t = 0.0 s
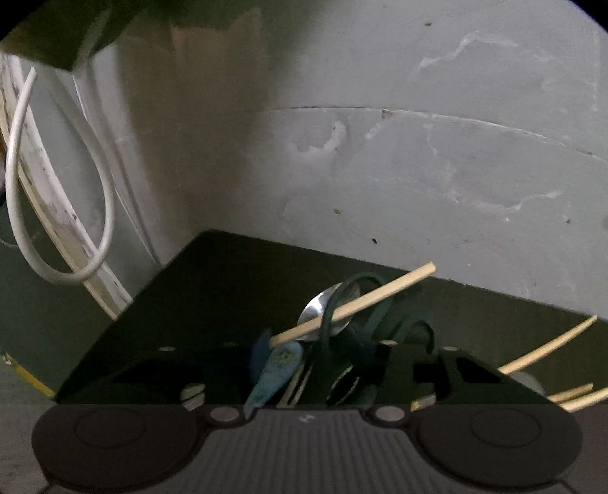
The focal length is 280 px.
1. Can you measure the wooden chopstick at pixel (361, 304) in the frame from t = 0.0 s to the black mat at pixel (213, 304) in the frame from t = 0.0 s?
141 mm
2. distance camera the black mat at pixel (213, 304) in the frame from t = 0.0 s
239 mm
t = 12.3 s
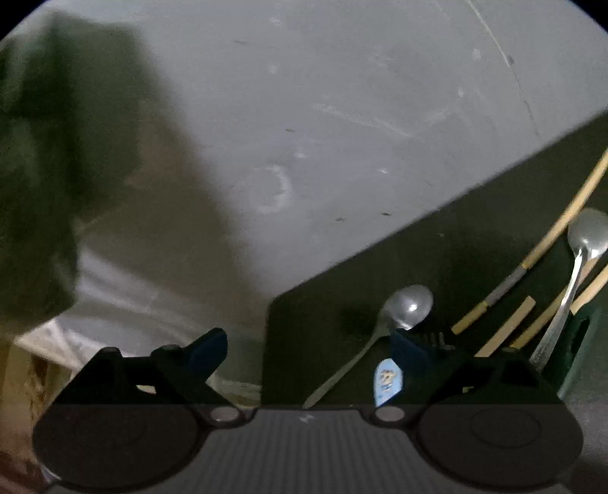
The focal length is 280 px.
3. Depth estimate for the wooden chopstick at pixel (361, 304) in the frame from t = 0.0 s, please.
159 mm
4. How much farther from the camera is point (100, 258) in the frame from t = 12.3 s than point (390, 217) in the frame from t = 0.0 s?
82 mm
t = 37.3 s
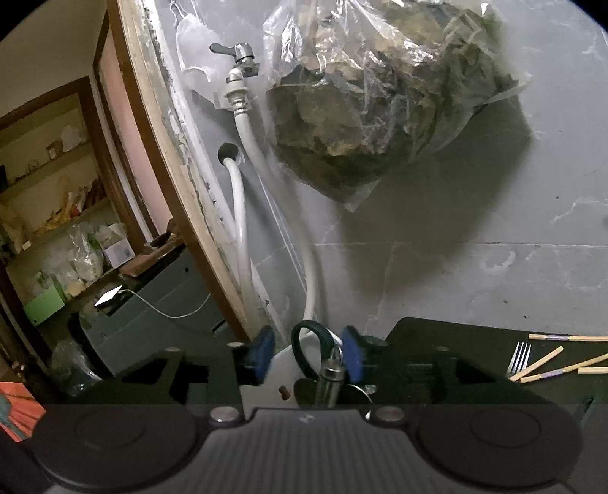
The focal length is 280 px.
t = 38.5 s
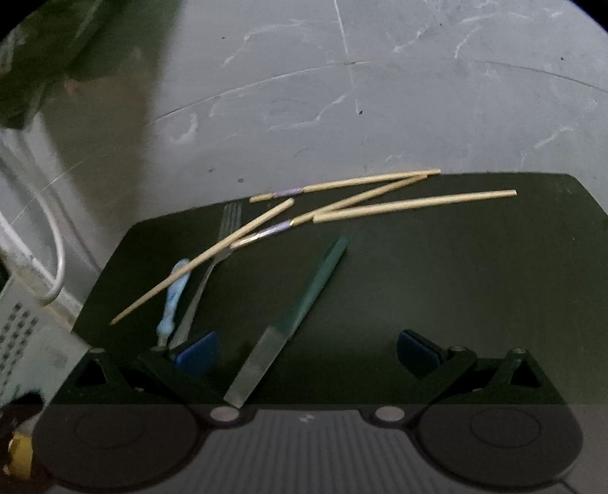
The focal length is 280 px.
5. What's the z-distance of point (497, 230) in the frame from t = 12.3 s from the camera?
170 mm
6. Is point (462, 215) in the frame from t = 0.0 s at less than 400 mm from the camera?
yep
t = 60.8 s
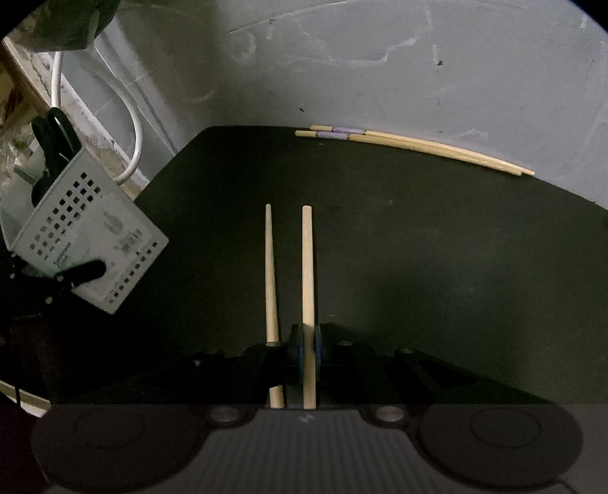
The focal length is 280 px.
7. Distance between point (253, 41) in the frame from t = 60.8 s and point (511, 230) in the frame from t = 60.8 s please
279 mm
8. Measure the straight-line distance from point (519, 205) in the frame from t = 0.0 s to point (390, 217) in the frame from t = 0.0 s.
102 mm
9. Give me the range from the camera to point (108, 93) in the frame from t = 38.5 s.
237 mm
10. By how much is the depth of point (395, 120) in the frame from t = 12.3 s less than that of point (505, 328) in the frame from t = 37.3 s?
187 mm
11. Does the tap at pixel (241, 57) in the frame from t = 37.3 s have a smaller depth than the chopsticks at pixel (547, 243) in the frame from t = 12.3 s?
nope
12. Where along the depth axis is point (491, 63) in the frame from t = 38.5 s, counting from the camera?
189 mm
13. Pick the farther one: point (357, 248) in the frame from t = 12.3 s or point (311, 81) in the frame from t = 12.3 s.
point (357, 248) in the frame from t = 12.3 s
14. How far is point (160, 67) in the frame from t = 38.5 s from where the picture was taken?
223 mm
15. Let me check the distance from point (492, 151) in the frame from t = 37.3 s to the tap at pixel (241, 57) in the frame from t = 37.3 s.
350 mm
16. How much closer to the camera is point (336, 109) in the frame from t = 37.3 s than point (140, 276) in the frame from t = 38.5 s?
98 mm
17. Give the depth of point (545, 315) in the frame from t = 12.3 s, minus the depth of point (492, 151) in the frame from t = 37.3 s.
-128 mm
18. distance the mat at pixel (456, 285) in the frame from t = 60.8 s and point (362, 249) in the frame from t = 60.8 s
73 mm
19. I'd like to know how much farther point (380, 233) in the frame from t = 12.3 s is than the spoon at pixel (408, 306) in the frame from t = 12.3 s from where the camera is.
34 mm
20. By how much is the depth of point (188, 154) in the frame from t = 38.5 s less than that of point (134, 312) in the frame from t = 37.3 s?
392 mm
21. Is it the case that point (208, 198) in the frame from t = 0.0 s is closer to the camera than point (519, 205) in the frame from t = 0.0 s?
nope
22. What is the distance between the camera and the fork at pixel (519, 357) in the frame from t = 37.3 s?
278 mm
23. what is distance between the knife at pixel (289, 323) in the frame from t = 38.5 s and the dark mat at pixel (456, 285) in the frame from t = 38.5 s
133 mm
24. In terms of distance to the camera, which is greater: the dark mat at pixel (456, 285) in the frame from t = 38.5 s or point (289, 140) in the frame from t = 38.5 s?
point (289, 140) in the frame from t = 38.5 s
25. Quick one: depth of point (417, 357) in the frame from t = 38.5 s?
113 mm
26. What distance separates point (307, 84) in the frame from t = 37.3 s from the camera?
182 mm
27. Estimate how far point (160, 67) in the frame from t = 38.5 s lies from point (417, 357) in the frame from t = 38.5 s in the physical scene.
349 mm
